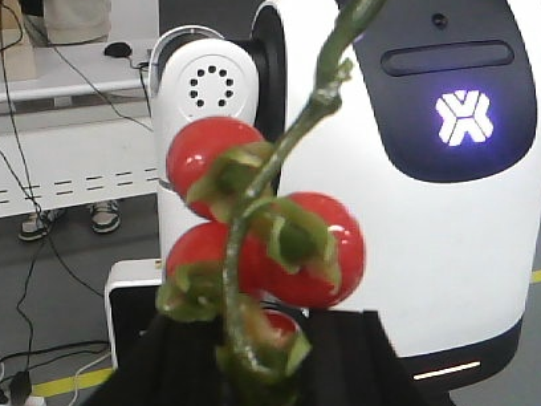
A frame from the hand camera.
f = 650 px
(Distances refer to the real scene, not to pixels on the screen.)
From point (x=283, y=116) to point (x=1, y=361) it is 169 centimeters.
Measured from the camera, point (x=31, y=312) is 222 centimeters away.
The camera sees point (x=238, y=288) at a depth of 11 centimeters.
